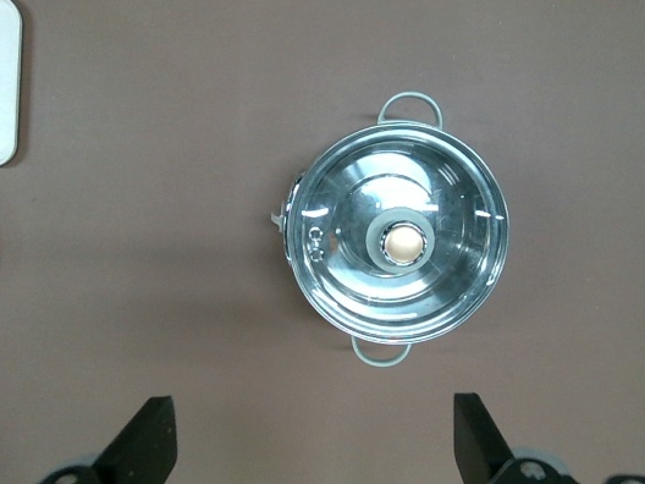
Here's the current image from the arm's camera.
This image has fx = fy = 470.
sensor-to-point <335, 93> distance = 24.2 in
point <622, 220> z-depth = 24.5 in
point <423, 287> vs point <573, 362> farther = point <573, 362>
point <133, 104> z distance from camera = 24.7 in
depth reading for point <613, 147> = 23.9 in
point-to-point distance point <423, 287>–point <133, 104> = 17.4 in
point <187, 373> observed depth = 26.8 in
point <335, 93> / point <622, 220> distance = 16.8 in
